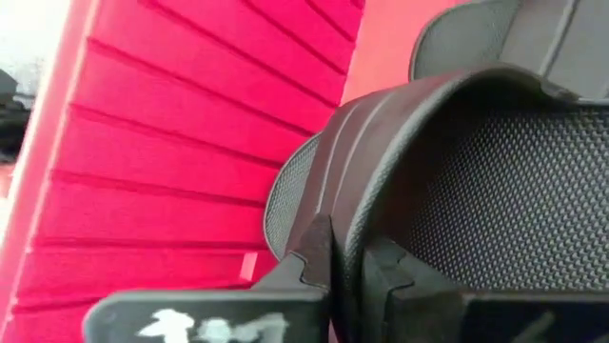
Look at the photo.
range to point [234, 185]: 0.21 metres.
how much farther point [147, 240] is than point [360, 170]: 0.08 metres.
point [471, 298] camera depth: 0.03 metres.
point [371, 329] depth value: 0.07 metres.
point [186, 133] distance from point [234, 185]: 0.05 metres.
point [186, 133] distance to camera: 0.18 metres.
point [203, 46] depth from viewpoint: 0.18 metres.
